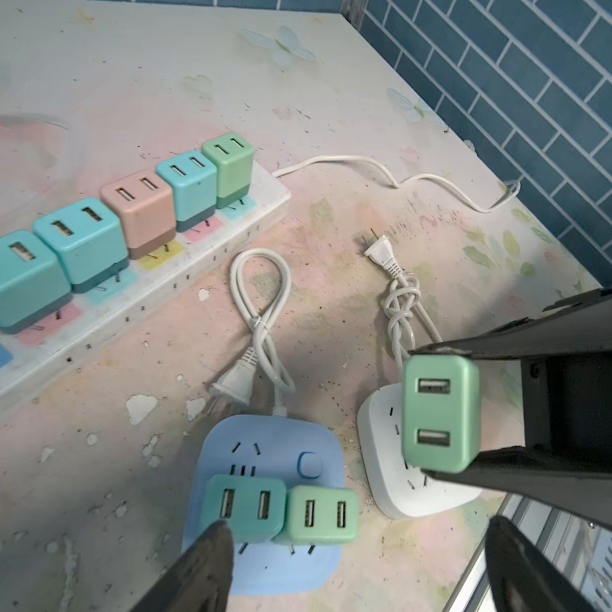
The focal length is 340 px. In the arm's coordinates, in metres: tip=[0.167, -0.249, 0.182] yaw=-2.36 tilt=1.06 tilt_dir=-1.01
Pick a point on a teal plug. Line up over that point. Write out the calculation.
Teal plug: at (243, 506)
Going straight down, the gripper lands at: (263, 549)
Gap right in the picture ~ -0.020 m
Gap up in the picture ~ 0.017 m
Picture right, in the arm's axes = (cos(yaw), sin(yaw)) = (cos(-2.36), sin(-2.36)) = (-0.710, -0.704)
Picture up, in the arm's axes = (-sin(yaw), cos(yaw)) = (0.704, -0.710)
Move = gap right * picture right + gap up * picture up = -0.020 * (-0.710, -0.704) + 0.017 * (0.704, -0.710) = (0.026, 0.002) m
New position = tip + move = (0.167, -0.249) + (0.026, 0.002) = (0.193, -0.247) m
Distance to move = sqrt(0.026**2 + 0.002**2) = 0.026 m
Lined up before moving (within 0.02 m)? 0.026 >= 0.02, so no
